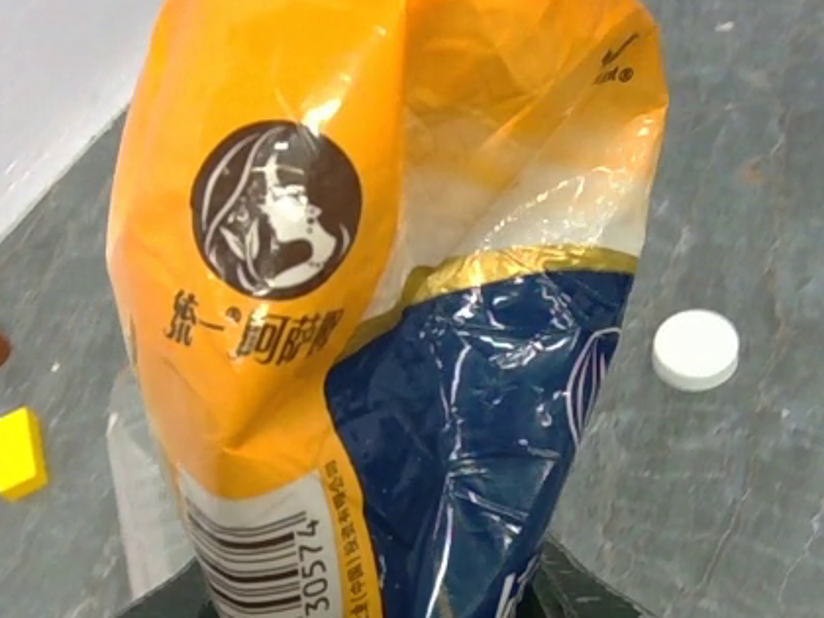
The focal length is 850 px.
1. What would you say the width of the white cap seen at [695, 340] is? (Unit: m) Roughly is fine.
0.04
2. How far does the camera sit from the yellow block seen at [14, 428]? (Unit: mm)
483
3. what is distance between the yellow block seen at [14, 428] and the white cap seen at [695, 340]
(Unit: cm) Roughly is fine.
37
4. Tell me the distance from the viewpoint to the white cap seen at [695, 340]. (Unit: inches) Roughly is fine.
16
